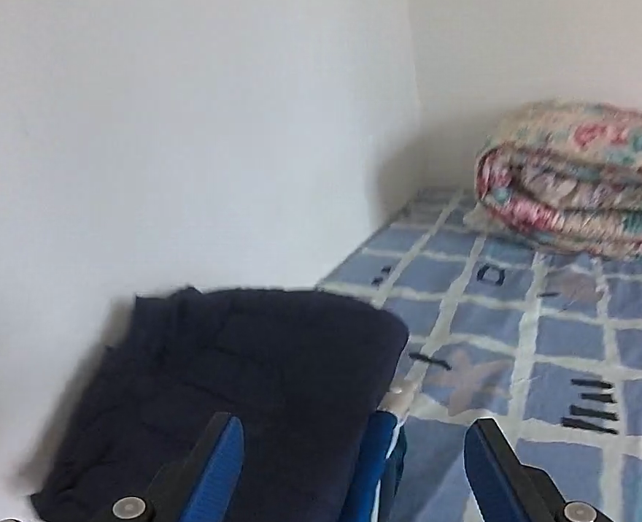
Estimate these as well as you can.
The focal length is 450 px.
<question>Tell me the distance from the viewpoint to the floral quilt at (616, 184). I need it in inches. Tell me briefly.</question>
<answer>32.3 inches or so.</answer>
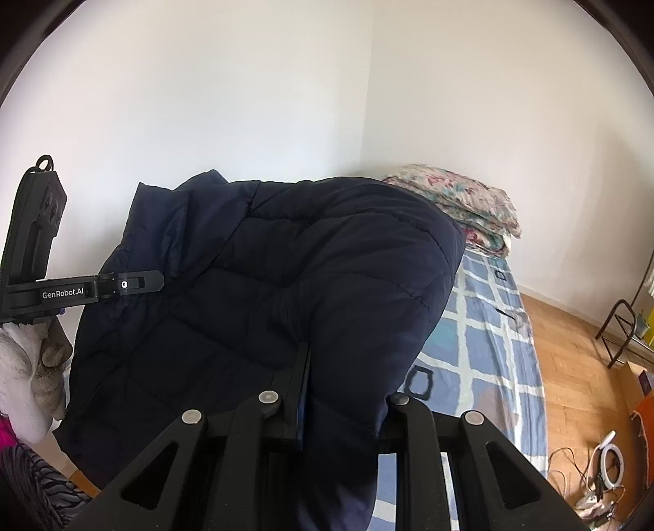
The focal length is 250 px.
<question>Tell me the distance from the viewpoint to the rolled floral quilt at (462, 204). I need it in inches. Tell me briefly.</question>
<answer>37.7 inches or so.</answer>
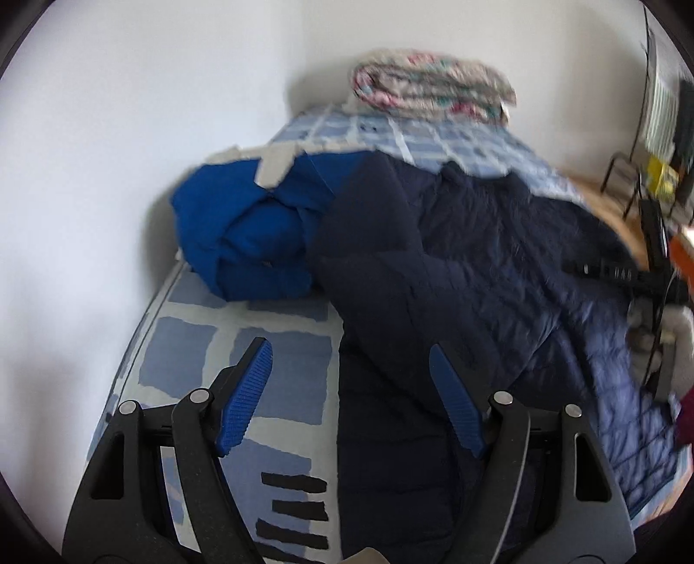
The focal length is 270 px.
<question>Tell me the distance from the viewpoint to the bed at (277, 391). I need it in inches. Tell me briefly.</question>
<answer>10.8 inches or so.</answer>
